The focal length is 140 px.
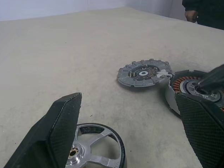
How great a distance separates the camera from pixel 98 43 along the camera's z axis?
1.123ft

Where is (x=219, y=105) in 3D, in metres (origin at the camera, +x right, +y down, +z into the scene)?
(0.121, 0.024, 0.157)

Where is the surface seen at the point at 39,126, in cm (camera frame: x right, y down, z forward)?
(-3.2, 1.8, 6.2)

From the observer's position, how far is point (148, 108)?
0.178 metres

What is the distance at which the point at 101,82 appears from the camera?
0.220 meters

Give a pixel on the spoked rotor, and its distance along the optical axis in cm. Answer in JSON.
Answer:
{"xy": [96, 150], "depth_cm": 13.4}

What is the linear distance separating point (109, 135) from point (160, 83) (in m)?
0.124

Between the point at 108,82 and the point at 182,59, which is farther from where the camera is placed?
the point at 182,59

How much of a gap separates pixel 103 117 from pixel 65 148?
9.6 centimetres

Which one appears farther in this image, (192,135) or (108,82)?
(108,82)

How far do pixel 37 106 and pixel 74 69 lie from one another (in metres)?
0.094

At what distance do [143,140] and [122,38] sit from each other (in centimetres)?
29.3

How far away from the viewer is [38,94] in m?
0.194

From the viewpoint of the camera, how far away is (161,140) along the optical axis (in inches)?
5.65

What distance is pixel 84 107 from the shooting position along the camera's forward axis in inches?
7.00

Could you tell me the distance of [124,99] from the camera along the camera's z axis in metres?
0.192

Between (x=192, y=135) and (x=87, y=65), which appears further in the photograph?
(x=87, y=65)

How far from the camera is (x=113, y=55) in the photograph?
29.4 centimetres
